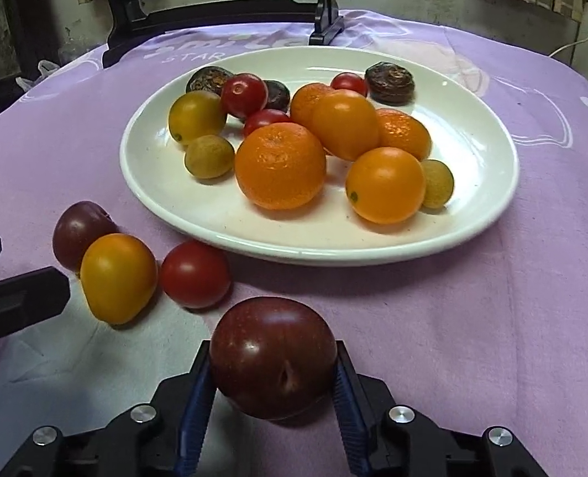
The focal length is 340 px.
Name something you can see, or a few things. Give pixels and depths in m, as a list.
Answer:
- dark plum (273, 364): 0.093 m
- red tomato (196, 273): 0.135 m

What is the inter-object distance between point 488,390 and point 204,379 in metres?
0.113

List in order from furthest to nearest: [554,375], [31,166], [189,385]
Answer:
[31,166] → [554,375] → [189,385]

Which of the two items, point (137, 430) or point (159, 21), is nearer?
point (137, 430)

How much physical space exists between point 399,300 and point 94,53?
0.633 metres

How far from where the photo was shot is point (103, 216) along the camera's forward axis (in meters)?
0.157

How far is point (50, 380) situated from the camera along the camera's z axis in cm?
12.3

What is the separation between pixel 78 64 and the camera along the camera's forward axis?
1.460ft

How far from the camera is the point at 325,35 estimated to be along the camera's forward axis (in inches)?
14.53

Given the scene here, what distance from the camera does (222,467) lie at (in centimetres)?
10.3

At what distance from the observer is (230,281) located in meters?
0.158

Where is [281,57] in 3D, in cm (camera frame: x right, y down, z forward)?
(-0.9, -17.0, 28.6)

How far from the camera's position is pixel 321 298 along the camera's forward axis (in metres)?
0.151

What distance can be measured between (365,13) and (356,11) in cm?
1.5

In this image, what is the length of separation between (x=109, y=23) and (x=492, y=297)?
62.01 inches

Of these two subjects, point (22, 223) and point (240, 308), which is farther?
point (22, 223)

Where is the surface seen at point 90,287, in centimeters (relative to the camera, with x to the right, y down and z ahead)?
(-8.8, 2.0, 12.7)

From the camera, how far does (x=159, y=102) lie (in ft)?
0.754
